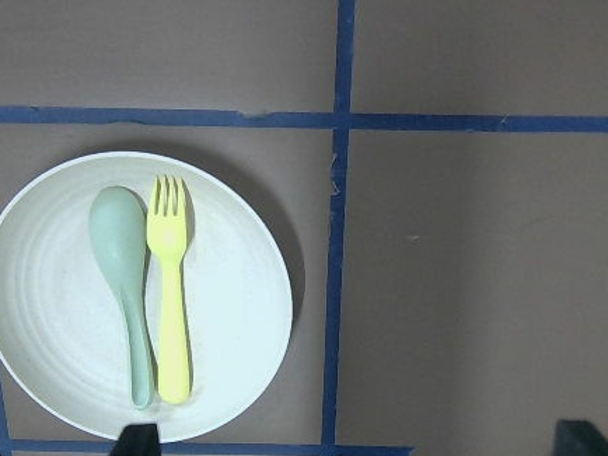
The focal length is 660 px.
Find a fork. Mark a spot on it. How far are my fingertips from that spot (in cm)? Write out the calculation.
Where the fingertips would meet: pixel (355, 437), depth ≈ 15.9 cm
Fork: pixel (167, 209), depth ≈ 41.2 cm
Forward = object depth - fingertip depth = 41.2 - 15.9 = 25.3 cm
Right of the fingertips ≈ -10.0 cm
Down from the fingertips ≈ -8.2 cm
Total distance = √(forward² + right² + down²) = √(25.3² + (-10.0)² + (-8.2)²) = 28.4 cm
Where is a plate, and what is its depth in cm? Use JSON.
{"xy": [55, 329], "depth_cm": 45.1}
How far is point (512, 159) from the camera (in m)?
0.412
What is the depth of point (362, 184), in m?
0.418
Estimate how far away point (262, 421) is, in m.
0.476
